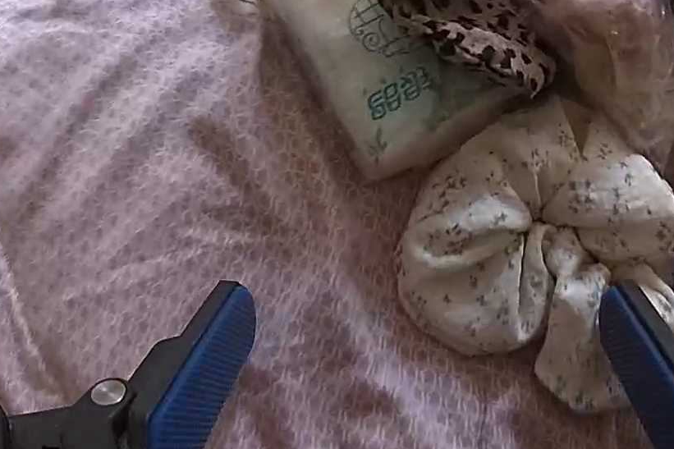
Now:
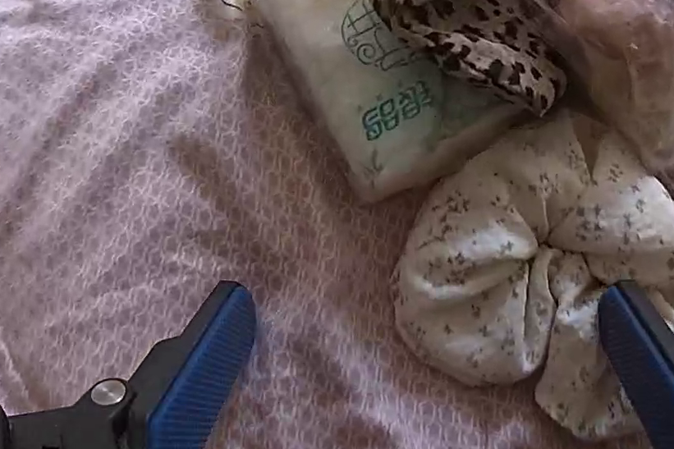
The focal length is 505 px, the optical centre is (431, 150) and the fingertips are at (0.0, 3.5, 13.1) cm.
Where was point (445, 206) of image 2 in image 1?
[444, 183]
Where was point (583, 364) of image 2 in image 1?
[578, 340]
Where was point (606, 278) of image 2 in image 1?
[599, 251]
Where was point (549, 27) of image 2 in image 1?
[537, 18]
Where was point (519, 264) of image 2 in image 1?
[513, 236]
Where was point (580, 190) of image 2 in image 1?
[570, 165]
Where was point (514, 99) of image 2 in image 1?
[505, 82]
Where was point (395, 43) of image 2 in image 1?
[396, 31]
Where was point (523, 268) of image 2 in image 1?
[518, 240]
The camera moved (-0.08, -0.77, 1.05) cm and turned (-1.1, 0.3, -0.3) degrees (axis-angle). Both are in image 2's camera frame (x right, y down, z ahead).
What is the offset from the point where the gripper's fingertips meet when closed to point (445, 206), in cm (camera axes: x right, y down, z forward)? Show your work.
In image 1: (444, 183)
Lens distortion: small
With the camera's turn undone = (444, 183) rotated by (1.1, -0.3, 0.3) degrees = (441, 173)
Shift in y = 173 - 206 = -33 px
Pixels from centre = 173 - 150 = 23 px
Depth = (focal length · move down - pixels from centre · move ahead) / shift = (505 · (-0.77) - 23 · 1.05) / (-33) = (-388.85 - 24.15) / (-33) = -413 / (-33) = 12.5 cm
Right of the camera = (x - centre x) · depth / focal length = (445 - 431) · 12.5 / 505 = 0.3 cm
Down from the camera = (y - centre y) · depth / focal length = (206 - 150) · 12.5 / 505 = 1.4 cm
Offset = (right, down, depth) - fingertips = (0.3, 1.4, 12.5) - (0.0, 3.5, 13.1) = (0.3, -2.1, -0.6) cm
Would closing now pinch that exact spot? no
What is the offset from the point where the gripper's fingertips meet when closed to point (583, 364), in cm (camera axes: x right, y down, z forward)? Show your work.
In image 1: (578, 340)
Lens distortion: too large to triangulate
Estimated depth ≈ 11.1 cm
Right of the camera ≈ 3.7 cm
Down from the camera ≈ 5.2 cm
Offset = (right, down, depth) - fingertips = (3.7, 5.2, 11.1) - (0.0, 3.5, 13.1) = (3.7, 1.7, -2.0) cm
Would closing now pinch that exact spot? maybe
